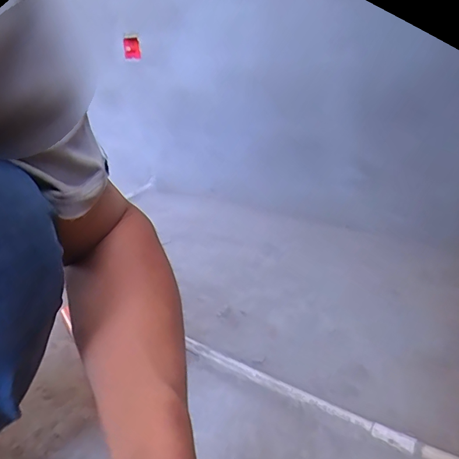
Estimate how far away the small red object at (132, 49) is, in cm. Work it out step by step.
Edge pixels: (132, 36), (132, 60)
Physical size ≈ 7.9 cm
Size in the image = 60 − 36 = 24 px
Focal length ≈ 420 px
Depth = focal length × physical size ÷ size in the image = 420 × 7.9 ÷ 24 = 138.2 cm
